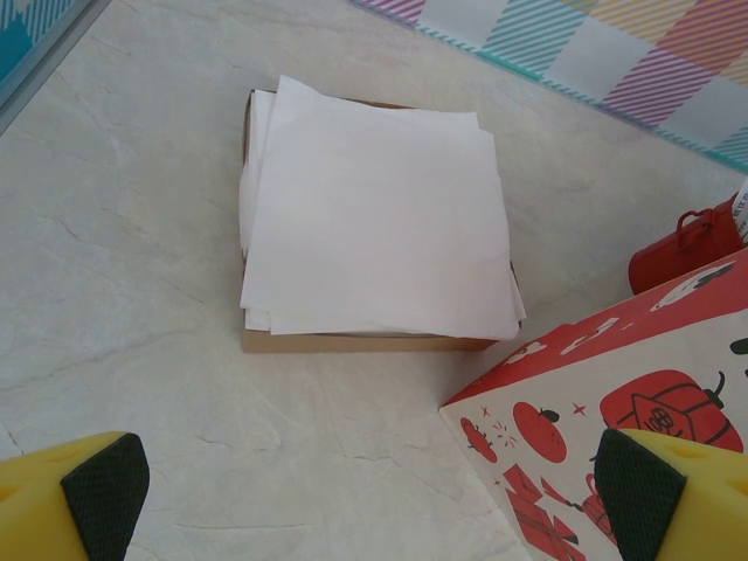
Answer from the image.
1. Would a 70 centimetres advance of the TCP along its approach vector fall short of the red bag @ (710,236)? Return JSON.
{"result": false}
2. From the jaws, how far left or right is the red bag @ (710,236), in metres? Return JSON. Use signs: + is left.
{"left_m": -0.297}
